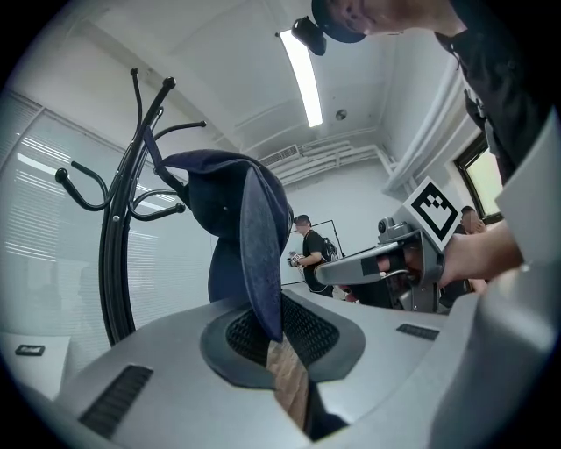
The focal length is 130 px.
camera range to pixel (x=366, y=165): 233.4 cm
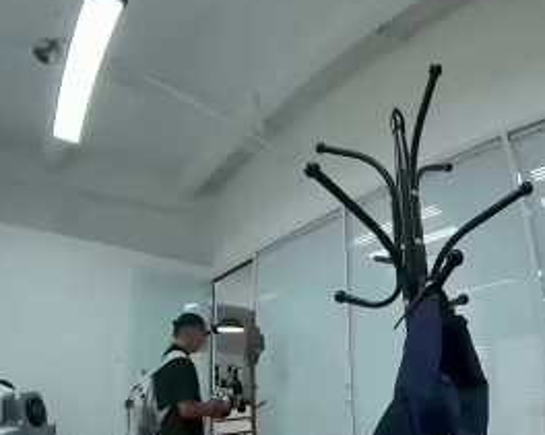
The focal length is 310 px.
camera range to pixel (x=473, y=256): 131.0 cm
